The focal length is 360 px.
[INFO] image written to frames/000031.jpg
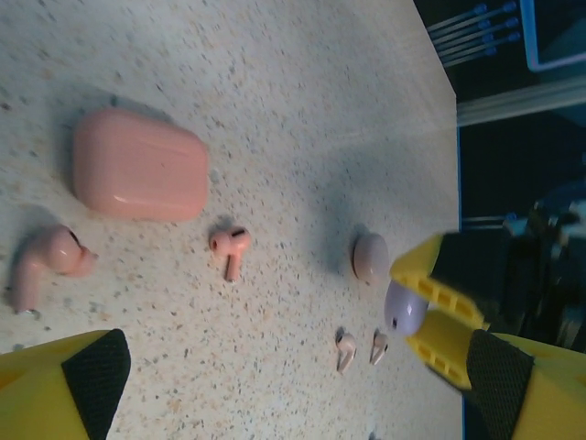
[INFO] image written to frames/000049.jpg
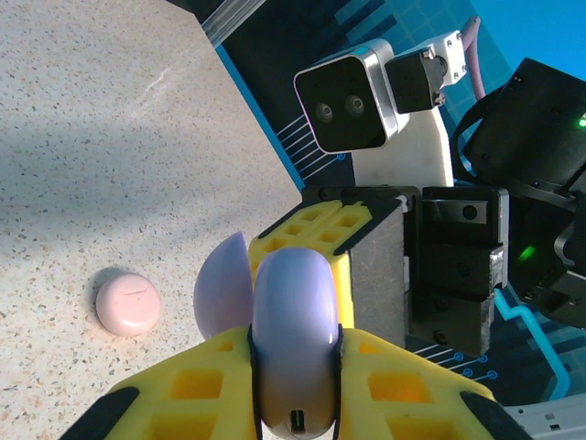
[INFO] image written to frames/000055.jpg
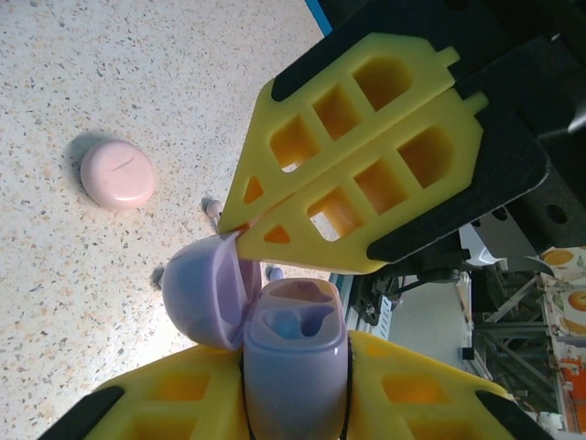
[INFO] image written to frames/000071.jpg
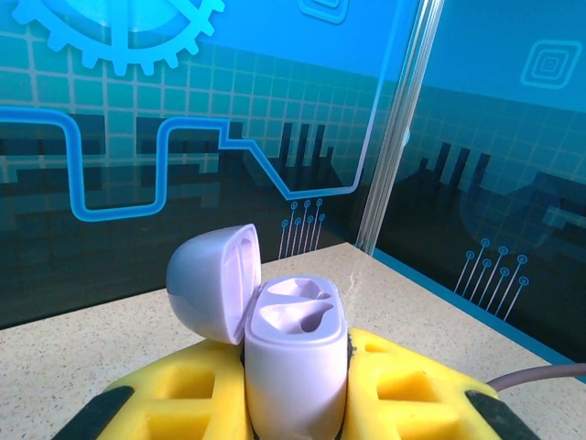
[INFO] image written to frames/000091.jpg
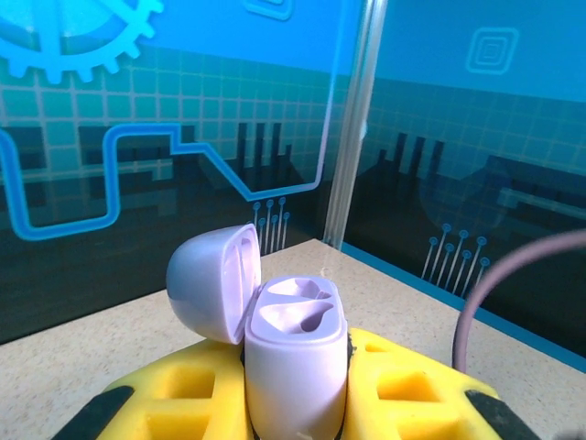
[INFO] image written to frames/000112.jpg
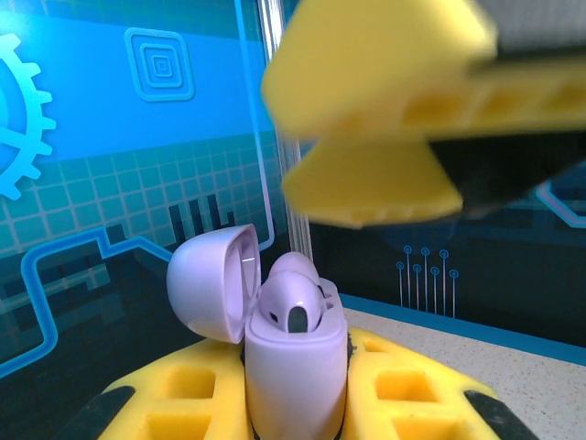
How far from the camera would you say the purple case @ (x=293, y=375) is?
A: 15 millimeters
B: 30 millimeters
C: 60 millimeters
C: 60 millimeters
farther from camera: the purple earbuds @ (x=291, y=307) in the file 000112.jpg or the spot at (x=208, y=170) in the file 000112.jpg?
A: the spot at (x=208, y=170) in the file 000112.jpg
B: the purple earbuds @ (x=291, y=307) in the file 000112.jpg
A: the spot at (x=208, y=170) in the file 000112.jpg
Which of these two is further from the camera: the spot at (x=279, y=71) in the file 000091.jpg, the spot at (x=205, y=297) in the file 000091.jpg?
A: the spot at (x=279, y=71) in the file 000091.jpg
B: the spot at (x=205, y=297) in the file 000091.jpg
A: the spot at (x=279, y=71) in the file 000091.jpg
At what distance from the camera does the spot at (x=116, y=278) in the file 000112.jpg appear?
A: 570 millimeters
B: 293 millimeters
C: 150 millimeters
A: 570 millimeters
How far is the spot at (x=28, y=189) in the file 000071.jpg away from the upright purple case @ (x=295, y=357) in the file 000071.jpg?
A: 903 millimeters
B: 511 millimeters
B: 511 millimeters
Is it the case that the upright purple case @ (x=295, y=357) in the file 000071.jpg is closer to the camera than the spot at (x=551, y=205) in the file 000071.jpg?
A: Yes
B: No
A: Yes
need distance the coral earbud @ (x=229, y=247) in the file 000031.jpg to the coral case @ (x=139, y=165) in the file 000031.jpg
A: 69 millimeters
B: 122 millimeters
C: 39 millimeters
A: 69 millimeters
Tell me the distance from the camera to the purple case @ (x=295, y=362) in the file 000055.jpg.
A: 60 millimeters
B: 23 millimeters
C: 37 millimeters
A: 60 millimeters
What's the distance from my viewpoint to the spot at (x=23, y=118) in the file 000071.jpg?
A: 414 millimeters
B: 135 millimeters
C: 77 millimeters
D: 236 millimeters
A: 414 millimeters
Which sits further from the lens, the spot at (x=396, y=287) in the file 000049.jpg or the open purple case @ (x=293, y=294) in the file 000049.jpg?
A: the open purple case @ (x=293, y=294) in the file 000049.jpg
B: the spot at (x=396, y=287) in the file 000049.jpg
B: the spot at (x=396, y=287) in the file 000049.jpg
